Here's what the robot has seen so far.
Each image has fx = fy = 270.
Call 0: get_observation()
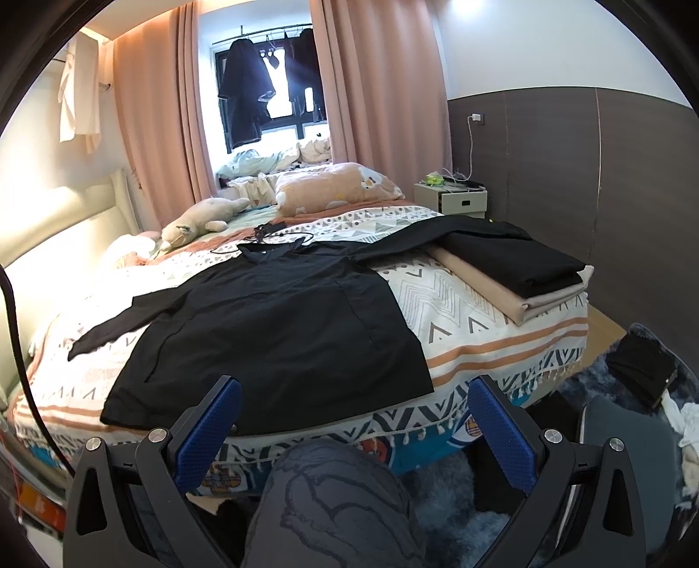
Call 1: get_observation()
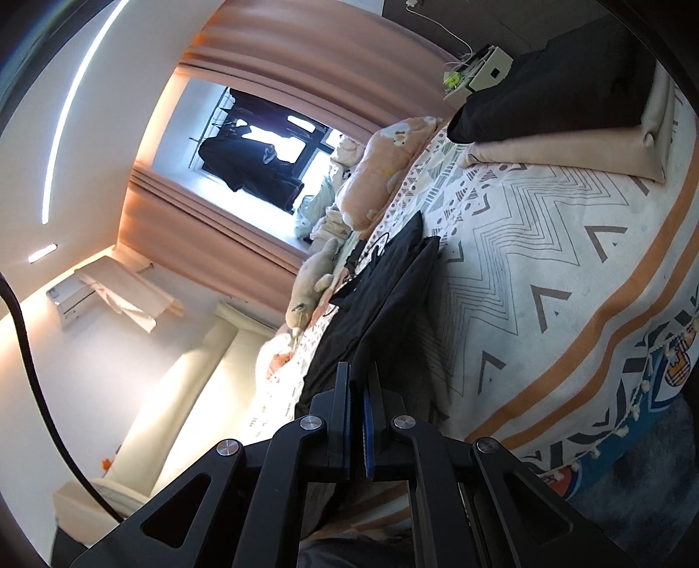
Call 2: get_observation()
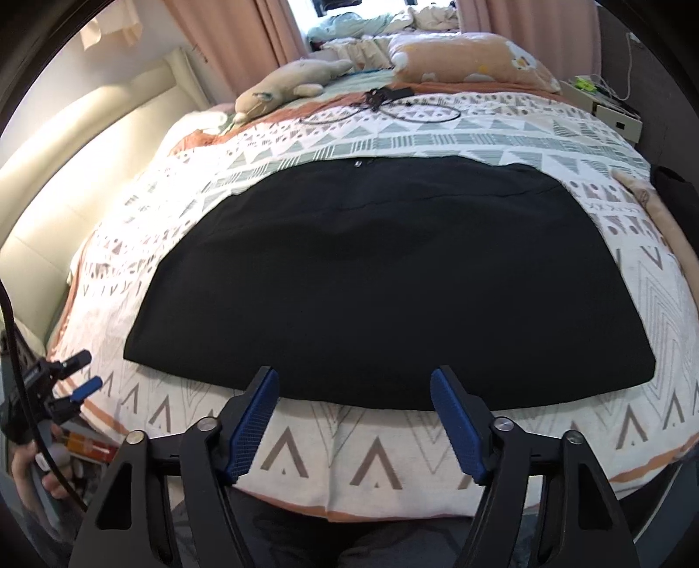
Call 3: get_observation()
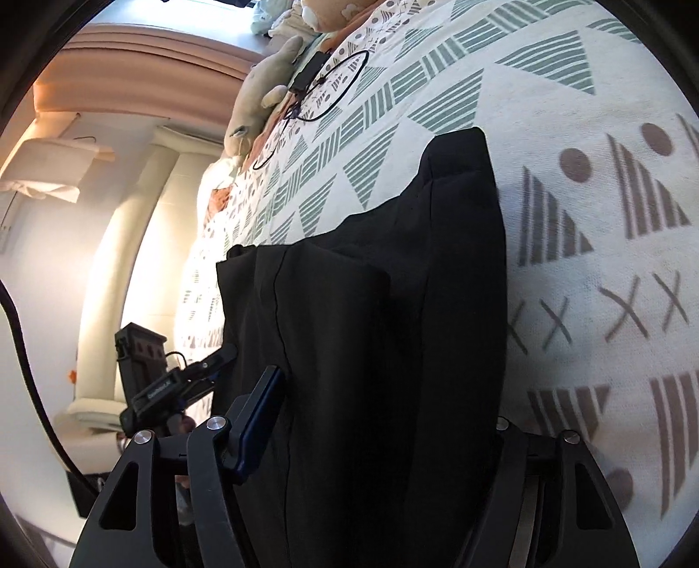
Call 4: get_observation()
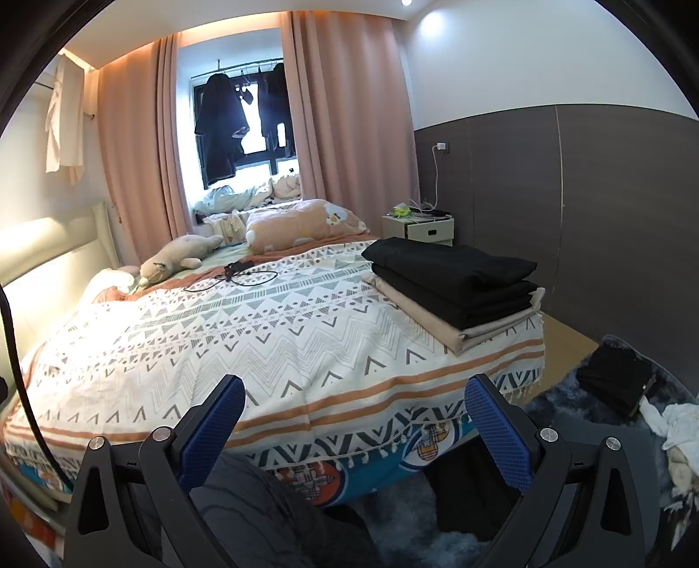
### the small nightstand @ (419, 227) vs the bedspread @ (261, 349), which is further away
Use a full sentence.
Between the small nightstand @ (419, 227) and the bedspread @ (261, 349), the more distant from the lens is the small nightstand.

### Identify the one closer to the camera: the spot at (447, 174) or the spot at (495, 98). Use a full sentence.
Depth-wise, of the spot at (447, 174) and the spot at (495, 98), the nearer is the spot at (495, 98).

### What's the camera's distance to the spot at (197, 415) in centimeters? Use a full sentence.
Relative to the camera, the spot at (197, 415) sits at a depth of 7.9 cm.

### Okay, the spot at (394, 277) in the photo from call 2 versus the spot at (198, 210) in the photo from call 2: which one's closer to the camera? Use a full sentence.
In the comparison between the spot at (394, 277) in the photo from call 2 and the spot at (198, 210) in the photo from call 2, the closer to the camera is the spot at (394, 277) in the photo from call 2.

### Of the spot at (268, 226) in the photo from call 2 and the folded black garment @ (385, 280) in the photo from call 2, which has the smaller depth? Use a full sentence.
Looking at the spot at (268, 226) in the photo from call 2 and the folded black garment @ (385, 280) in the photo from call 2, what sits nearer the lens is the folded black garment @ (385, 280) in the photo from call 2.

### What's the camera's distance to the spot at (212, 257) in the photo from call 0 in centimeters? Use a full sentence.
Seen from the camera, the spot at (212, 257) in the photo from call 0 lies at a depth of 92.8 cm.

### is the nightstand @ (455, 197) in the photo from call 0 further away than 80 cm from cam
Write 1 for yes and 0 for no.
1

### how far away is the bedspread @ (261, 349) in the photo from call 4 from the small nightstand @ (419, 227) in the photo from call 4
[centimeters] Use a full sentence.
Measured in 3D, the distance from the small nightstand @ (419, 227) in the photo from call 4 to the bedspread @ (261, 349) in the photo from call 4 is 147.6 cm.

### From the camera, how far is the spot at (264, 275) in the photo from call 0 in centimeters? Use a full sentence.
The camera sees the spot at (264, 275) in the photo from call 0 at a depth of 69.4 cm.

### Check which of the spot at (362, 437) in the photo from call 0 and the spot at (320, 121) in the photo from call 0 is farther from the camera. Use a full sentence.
Of the spot at (362, 437) in the photo from call 0 and the spot at (320, 121) in the photo from call 0, the camera is farther from the spot at (320, 121) in the photo from call 0.

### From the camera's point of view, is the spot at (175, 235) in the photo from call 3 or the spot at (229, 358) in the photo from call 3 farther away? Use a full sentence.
From the camera's viewpoint, the farther of the spot at (229, 358) in the photo from call 3 and the spot at (175, 235) in the photo from call 3 is the spot at (175, 235) in the photo from call 3.

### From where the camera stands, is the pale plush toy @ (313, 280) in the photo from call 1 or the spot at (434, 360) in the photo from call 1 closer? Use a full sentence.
For the pale plush toy @ (313, 280) in the photo from call 1 versus the spot at (434, 360) in the photo from call 1, closer to the camera is the spot at (434, 360) in the photo from call 1.

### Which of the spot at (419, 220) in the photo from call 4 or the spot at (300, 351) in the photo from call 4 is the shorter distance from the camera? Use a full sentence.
Between the spot at (419, 220) in the photo from call 4 and the spot at (300, 351) in the photo from call 4, the one more in the foreground is the spot at (300, 351) in the photo from call 4.

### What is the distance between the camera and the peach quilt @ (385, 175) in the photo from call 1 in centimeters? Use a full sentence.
The peach quilt @ (385, 175) in the photo from call 1 has a depth from the camera of 105.5 cm.

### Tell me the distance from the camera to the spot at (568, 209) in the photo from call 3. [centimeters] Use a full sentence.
The picture puts the spot at (568, 209) in the photo from call 3 at a depth of 7.0 cm.

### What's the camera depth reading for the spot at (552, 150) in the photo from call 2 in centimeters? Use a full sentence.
The distance from the camera to the spot at (552, 150) in the photo from call 2 comes out to 34.1 cm.

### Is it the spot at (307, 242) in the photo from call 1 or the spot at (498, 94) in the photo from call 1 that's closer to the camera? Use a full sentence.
Looking at the spot at (307, 242) in the photo from call 1 and the spot at (498, 94) in the photo from call 1, the camera sits closer to the spot at (498, 94) in the photo from call 1.

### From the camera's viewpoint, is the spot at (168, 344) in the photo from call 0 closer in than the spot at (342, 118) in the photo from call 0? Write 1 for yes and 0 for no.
1

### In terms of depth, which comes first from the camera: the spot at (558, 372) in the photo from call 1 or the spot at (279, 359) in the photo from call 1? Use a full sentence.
Of the two, the spot at (558, 372) in the photo from call 1 and the spot at (279, 359) in the photo from call 1, the one nearest the camera is the spot at (558, 372) in the photo from call 1.

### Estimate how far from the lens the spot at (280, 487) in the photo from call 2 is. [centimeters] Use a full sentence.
In camera coordinates, the spot at (280, 487) in the photo from call 2 has a depth of 17.0 cm.

